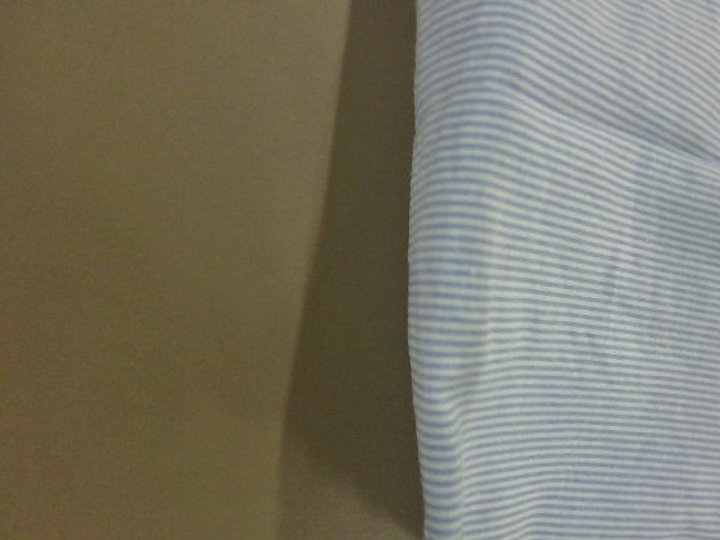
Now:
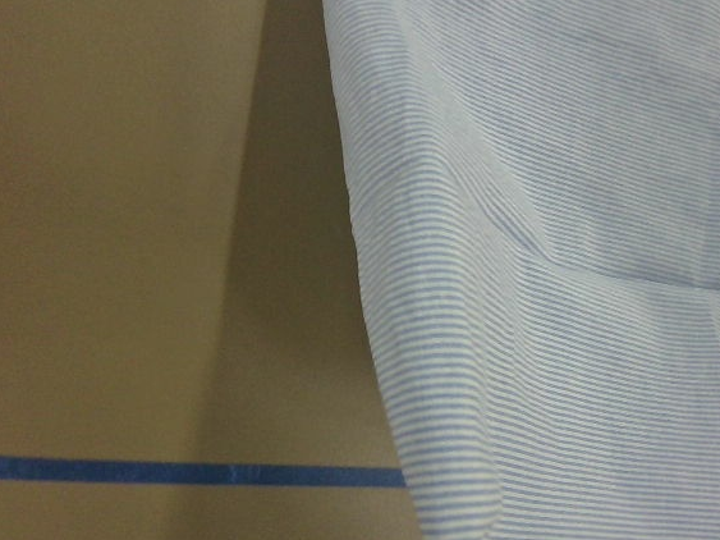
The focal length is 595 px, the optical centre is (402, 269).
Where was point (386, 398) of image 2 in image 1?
moved
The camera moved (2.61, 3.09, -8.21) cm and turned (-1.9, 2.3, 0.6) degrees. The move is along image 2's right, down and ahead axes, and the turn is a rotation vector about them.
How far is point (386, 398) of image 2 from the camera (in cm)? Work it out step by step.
In image 1: it moved, so can't triangulate
Depth ≈ 16.5 cm
